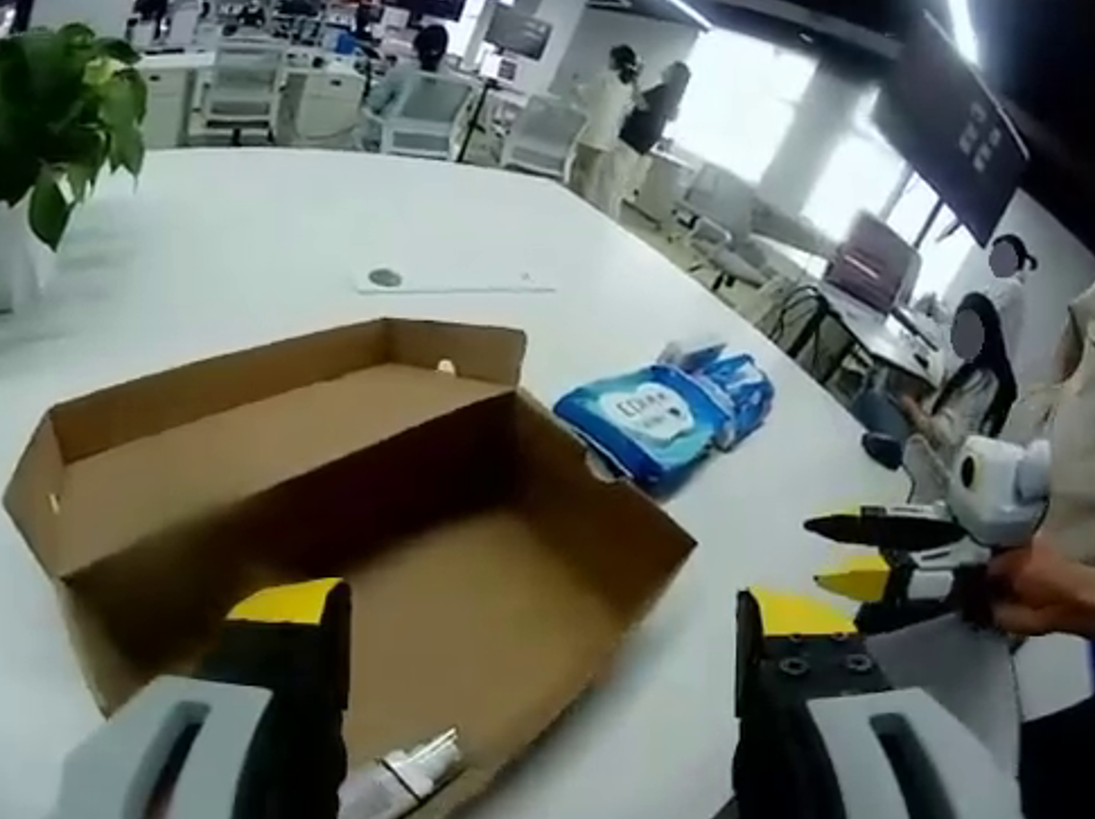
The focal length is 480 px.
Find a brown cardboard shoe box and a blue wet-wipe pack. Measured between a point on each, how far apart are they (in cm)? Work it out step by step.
Brown cardboard shoe box: at (375, 454), depth ≈ 23.5 cm
Blue wet-wipe pack: at (651, 420), depth ≈ 42.7 cm
Offset in the image plane ≈ 18.6 cm
Depth offset = 42.7 − 23.5 = 19.2 cm
Straight-line distance = √(offset in the image plane² + depth offset²) = √(18.6² + 19.2²) = 26.7 cm
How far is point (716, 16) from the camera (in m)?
3.753
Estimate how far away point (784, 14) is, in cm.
283.2
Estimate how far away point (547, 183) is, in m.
1.214
